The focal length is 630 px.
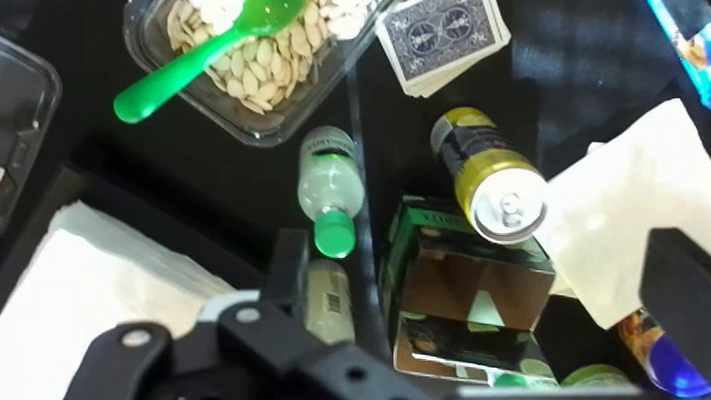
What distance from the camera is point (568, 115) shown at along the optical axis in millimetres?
554

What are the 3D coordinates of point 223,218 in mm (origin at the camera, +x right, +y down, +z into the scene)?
(-120, 16, 571)

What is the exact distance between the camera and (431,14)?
19.65 inches

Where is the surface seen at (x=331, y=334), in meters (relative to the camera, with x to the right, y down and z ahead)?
(-0.018, 0.101, 0.474)

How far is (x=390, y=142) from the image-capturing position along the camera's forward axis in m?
0.550

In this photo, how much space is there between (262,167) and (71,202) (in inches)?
6.21

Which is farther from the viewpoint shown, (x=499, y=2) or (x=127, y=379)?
(x=499, y=2)

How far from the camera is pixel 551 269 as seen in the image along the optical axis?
19.15 inches

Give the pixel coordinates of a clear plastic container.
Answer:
(254, 134)

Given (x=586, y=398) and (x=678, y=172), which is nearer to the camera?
(x=586, y=398)

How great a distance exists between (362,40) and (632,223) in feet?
1.075

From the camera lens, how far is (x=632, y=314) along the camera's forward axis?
0.633 metres

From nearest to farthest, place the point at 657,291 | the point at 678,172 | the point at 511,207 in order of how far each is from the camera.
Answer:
the point at 657,291 < the point at 511,207 < the point at 678,172

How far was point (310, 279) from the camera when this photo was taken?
1.787ft

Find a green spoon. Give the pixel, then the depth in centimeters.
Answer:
(196, 68), 42.7 centimeters

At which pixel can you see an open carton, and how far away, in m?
[468,293], 0.489 m

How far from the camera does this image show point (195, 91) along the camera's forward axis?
1.607ft

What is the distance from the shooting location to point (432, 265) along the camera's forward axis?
1.560ft

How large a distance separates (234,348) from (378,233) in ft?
1.565

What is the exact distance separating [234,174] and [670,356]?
1.430 ft

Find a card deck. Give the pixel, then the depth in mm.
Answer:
[446,30], 505 mm
